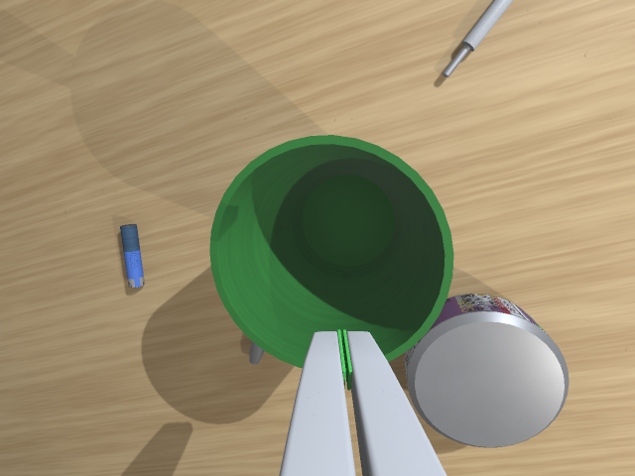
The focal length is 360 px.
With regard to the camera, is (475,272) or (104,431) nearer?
(475,272)

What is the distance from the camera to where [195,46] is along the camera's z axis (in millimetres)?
219

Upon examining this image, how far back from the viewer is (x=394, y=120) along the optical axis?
0.683 ft

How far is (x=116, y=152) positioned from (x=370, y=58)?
178 mm

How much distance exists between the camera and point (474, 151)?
0.204 meters

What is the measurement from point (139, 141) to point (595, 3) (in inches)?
10.73

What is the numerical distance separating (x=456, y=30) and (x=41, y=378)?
39.8 centimetres

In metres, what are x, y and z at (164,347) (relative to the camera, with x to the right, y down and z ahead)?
(-0.116, 0.083, 0.269)

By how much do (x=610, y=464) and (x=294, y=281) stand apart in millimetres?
239

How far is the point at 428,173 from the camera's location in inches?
8.31

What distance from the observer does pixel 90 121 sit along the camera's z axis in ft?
0.792

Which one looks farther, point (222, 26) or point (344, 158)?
point (222, 26)

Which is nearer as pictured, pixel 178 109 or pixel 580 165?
pixel 580 165

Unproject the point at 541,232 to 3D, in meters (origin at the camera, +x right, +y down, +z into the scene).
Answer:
(0.130, -0.003, 0.207)

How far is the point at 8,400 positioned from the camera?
309 millimetres

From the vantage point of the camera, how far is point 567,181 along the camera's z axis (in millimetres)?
199

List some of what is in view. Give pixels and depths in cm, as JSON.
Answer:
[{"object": "battery", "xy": [132, 255], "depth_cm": 24.7}, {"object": "can", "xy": [486, 373], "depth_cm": 19.4}, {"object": "cup", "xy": [330, 247], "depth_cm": 22.7}, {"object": "plug", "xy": [479, 32], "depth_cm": 18.5}]

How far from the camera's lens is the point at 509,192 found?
0.206 m
